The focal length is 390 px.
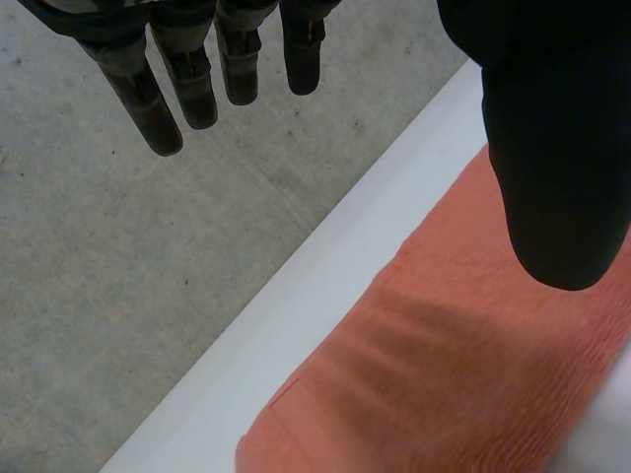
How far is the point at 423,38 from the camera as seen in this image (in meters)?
0.79

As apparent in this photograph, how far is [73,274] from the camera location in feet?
1.86

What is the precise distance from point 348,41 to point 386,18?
106mm

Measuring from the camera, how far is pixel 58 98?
1.840ft

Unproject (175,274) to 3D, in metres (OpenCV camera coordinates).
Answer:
(-0.225, 0.055, 0.618)

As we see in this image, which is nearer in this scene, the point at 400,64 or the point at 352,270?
the point at 352,270

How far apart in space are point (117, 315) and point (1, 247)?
0.18 metres

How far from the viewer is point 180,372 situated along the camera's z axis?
61.7 centimetres

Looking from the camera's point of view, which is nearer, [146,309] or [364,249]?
[364,249]

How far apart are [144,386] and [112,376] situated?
4.9 centimetres

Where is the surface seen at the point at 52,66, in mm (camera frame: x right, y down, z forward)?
(-384, -253, 558)

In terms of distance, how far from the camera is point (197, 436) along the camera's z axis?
41.1 centimetres

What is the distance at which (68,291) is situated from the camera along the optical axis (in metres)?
0.56

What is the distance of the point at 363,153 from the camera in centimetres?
74.0

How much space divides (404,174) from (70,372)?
566mm

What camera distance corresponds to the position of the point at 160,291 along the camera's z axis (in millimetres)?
609

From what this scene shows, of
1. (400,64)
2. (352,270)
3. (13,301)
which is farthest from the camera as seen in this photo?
(400,64)

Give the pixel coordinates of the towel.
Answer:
[473, 395]
